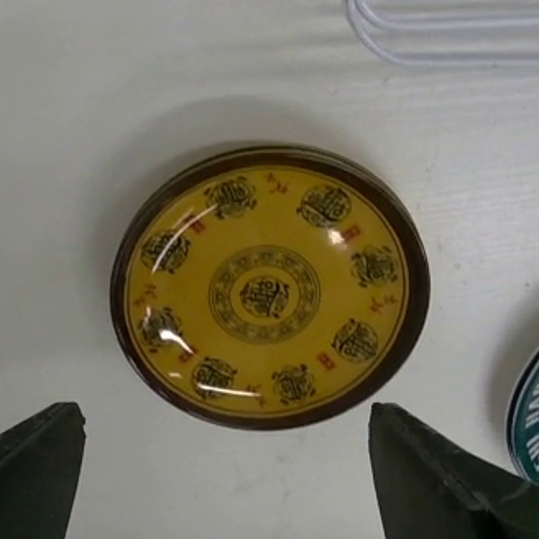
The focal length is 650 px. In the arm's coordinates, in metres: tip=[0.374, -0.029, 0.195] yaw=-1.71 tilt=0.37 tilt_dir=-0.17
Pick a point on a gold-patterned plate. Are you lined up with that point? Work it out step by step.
Gold-patterned plate: at (271, 283)
Going straight down, the gripper lands at: (228, 205)
Gap right in the image: about 0.021 m
Gap up in the image: about -0.041 m
Image right, in the arm's axes = (cos(yaw), sin(yaw)) = (cos(-1.71), sin(-1.71)) = (-0.139, -0.990)
Image up, in the arm's axes = (-sin(yaw), cos(yaw)) = (0.990, -0.139)
Move = gap right * image right + gap up * image up = 0.021 * (-0.139, -0.990) + (-0.041) * (0.990, -0.139) = (-0.044, -0.015) m
New position = tip + move = (0.374, -0.029) + (-0.044, -0.015) = (0.330, -0.044) m
Distance to move = sqrt((-0.044)^2 + (-0.015)^2) = 0.046 m
Lined up (within 0.02 m)? 0.046 >= 0.02, so no
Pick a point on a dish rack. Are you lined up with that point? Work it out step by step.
Dish rack: at (429, 4)
Going straight down, the gripper lands at: (228, 205)
Gap right in the image: about 0.085 m
Gap up in the image: about 0.081 m
Image right, in the arm's axes = (cos(yaw), sin(yaw)) = (cos(-1.71), sin(-1.71)) = (-0.139, -0.990)
Image up, in the arm's axes = (-sin(yaw), cos(yaw)) = (0.990, -0.139)
Move = gap right * image right + gap up * image up = 0.085 * (-0.139, -0.990) + 0.081 * (0.990, -0.139) = (0.068, -0.095) m
New position = tip + move = (0.374, -0.029) + (0.068, -0.095) = (0.442, -0.124) m
Distance to move = sqrt(0.068^2 + (-0.095)^2) = 0.117 m
Lined up (within 0.02 m)? 0.117 >= 0.02, so no
